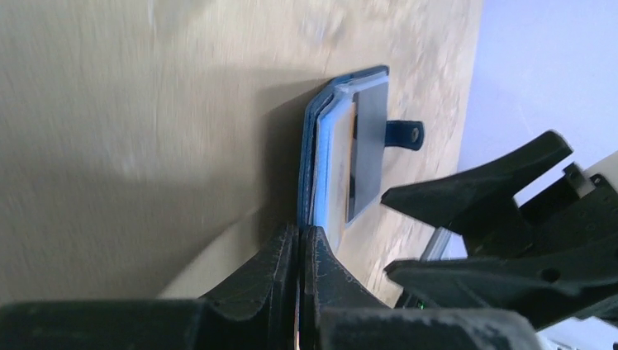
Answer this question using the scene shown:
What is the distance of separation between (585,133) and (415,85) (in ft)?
1.387

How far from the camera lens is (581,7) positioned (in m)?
0.502

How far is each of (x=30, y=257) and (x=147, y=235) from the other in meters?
0.032

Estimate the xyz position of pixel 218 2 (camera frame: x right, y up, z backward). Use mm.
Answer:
(-30, 58, -120)

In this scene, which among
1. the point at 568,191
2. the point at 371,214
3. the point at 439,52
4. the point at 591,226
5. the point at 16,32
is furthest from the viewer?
the point at 439,52

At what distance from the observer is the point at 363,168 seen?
0.230 meters

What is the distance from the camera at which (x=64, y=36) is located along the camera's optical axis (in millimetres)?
85

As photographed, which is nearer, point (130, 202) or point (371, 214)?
point (130, 202)

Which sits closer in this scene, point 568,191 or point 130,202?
point 130,202

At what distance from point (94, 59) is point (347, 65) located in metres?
0.143

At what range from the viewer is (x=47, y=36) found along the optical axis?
0.270ft

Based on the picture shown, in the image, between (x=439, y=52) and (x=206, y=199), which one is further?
(x=439, y=52)

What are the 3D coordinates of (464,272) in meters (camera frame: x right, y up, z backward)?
(0.086, -0.054, -0.192)

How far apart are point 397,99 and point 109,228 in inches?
9.56

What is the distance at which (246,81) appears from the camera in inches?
5.49

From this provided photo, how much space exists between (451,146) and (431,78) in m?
0.222

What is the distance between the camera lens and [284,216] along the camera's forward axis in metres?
0.185

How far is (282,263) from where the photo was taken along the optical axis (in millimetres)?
98

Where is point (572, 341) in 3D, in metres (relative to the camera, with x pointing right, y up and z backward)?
(0.532, -0.336, -0.692)

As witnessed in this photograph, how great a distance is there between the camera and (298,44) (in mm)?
163

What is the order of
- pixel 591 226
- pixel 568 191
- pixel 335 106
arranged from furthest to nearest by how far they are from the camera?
pixel 568 191 > pixel 591 226 > pixel 335 106

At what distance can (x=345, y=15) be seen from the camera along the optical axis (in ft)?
0.631
